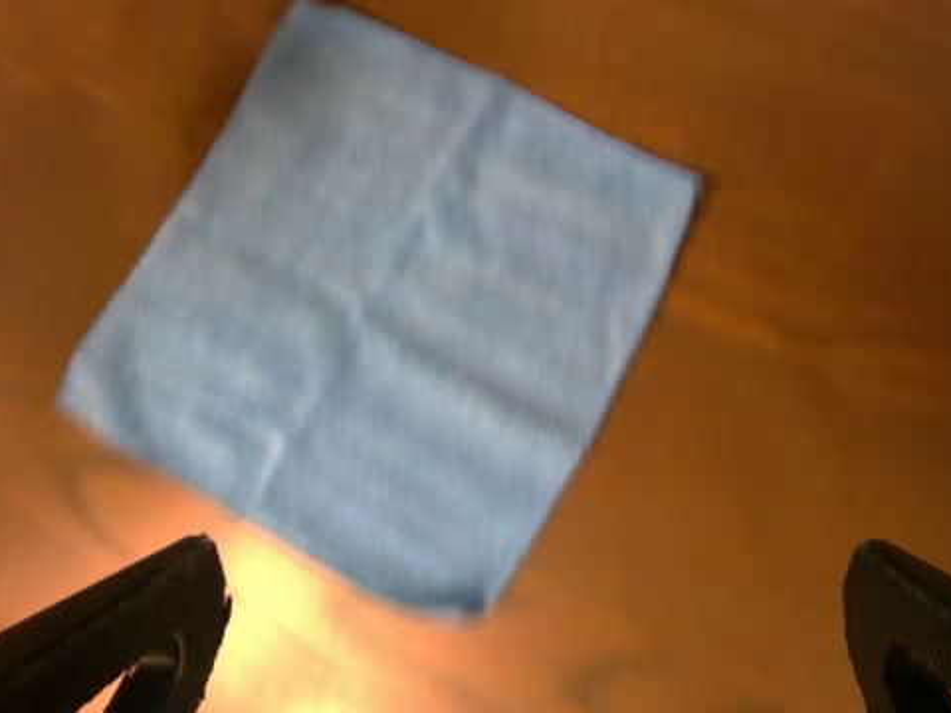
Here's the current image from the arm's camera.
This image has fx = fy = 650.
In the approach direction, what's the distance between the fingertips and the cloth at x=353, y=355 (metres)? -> 0.274
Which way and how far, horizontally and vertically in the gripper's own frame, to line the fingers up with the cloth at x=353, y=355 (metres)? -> left 0.104 and down 0.088
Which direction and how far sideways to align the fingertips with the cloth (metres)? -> left 0.104
